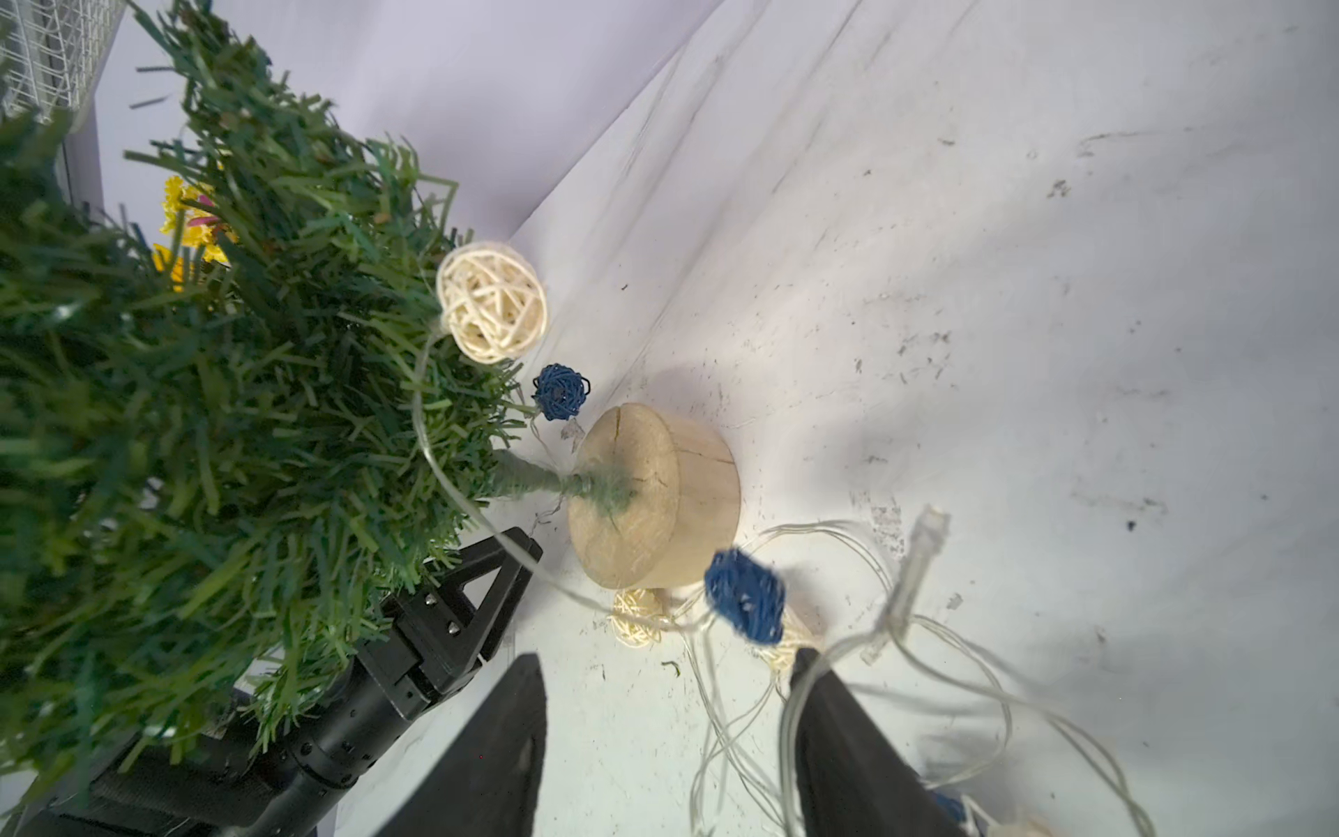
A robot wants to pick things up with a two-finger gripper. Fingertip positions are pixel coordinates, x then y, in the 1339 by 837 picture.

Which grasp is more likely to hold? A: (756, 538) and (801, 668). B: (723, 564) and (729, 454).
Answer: A

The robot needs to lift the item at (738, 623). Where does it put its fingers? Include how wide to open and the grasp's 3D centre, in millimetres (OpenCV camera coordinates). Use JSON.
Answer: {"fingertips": [[767, 536], [767, 665]], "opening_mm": 50, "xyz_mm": [47, 78, 207]}

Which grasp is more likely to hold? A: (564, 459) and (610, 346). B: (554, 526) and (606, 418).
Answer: A

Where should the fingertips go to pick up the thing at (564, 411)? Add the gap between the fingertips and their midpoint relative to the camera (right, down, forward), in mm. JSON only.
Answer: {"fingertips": [[567, 438], [601, 362]], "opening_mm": 52, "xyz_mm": [-49, -5, 300]}

